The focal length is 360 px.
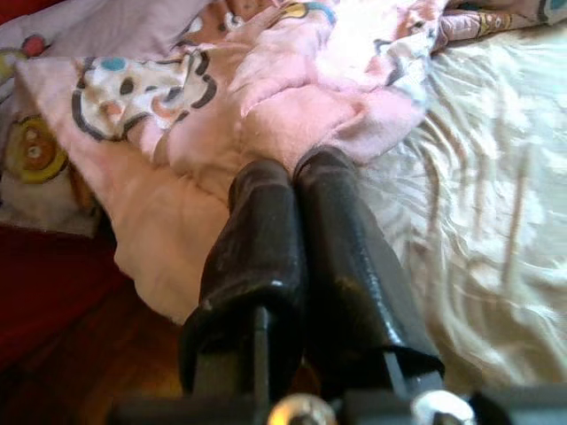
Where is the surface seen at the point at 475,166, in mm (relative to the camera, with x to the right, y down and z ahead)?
(243, -54, 440)

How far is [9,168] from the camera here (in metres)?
0.440

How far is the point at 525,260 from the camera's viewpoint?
0.373 meters

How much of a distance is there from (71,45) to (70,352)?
66.1cm

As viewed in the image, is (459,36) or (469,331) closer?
(469,331)

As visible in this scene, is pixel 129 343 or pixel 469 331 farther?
pixel 129 343

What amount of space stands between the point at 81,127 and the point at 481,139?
0.470 metres

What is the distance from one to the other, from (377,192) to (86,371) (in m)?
0.745

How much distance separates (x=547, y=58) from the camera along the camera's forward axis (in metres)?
0.554

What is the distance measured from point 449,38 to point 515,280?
1.297 feet

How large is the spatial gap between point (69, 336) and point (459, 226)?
836 millimetres

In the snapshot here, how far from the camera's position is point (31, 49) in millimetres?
469

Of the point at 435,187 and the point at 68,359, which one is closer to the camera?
the point at 435,187

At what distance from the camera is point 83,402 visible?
0.745m

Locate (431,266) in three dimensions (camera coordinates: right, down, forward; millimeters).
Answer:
(159, 60, 370)

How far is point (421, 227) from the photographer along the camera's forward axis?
0.392 m

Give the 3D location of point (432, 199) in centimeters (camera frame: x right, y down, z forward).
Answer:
(17.8, -1.1, 41.3)

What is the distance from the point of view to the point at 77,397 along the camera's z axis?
75.0 cm

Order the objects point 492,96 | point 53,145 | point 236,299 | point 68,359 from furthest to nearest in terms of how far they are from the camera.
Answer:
point 68,359
point 492,96
point 53,145
point 236,299

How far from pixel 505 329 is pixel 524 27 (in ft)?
1.735

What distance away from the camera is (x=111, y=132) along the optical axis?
1.030 ft

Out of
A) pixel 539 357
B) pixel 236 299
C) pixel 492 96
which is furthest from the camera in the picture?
pixel 492 96

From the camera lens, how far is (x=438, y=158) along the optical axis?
445 millimetres
